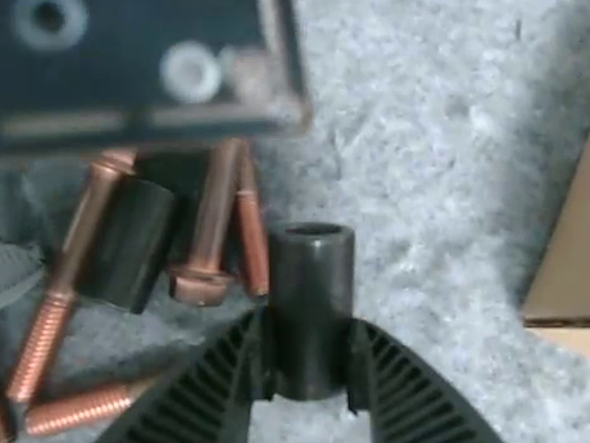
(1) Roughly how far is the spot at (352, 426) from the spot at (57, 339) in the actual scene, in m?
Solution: Around 0.083 meters
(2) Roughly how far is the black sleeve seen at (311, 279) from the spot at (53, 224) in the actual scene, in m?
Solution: Around 0.085 meters
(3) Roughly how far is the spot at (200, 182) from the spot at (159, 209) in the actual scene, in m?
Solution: Around 0.018 meters
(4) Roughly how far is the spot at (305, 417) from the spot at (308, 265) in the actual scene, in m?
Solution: Around 0.060 meters
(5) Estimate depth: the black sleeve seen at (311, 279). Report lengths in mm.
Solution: Around 121 millimeters
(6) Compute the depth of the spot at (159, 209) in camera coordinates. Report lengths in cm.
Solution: Around 15.8 centimeters
